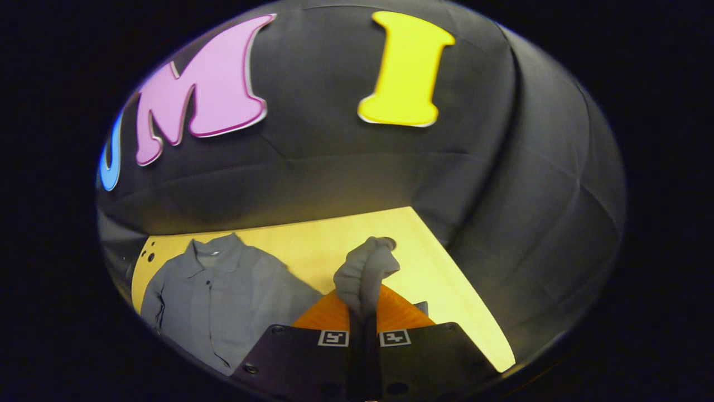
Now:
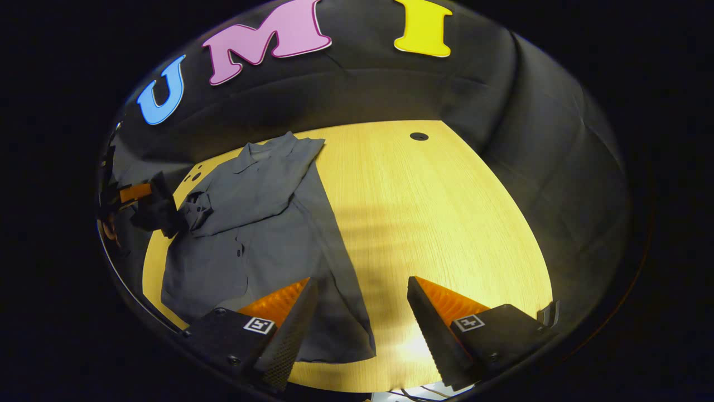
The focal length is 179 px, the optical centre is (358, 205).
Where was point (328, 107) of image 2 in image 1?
[272, 206]
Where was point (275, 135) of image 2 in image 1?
[220, 230]
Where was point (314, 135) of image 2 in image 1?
[264, 238]
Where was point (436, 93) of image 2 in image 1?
[408, 177]
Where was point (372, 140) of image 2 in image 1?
[328, 255]
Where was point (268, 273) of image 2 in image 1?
out of view
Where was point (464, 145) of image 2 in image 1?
[441, 247]
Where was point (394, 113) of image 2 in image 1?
[355, 206]
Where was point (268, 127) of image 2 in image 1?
[210, 222]
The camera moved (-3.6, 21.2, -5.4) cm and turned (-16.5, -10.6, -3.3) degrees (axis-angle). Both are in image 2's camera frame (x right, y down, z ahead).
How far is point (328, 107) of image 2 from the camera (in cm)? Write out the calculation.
In image 1: (272, 206)
Lens distortion: too large to triangulate
Depth ≈ 46.2 cm
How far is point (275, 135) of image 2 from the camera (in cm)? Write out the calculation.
In image 1: (220, 230)
Lens distortion: too large to triangulate
Depth ≈ 54.1 cm
